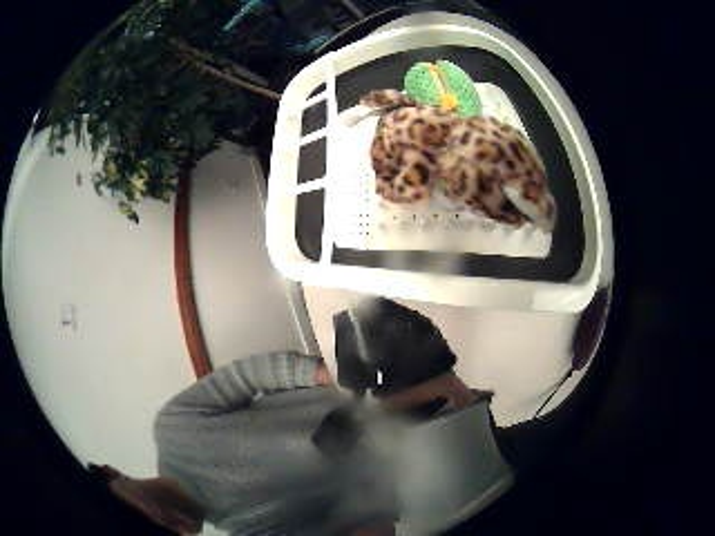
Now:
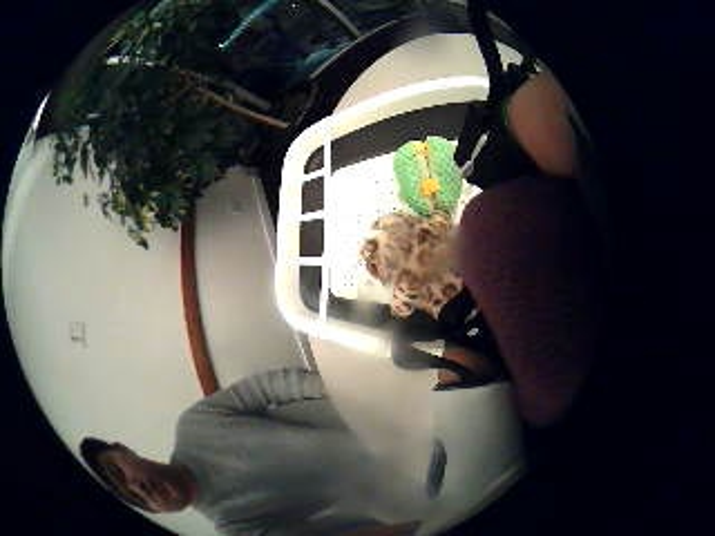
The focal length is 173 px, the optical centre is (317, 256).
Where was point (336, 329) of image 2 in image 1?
[343, 270]
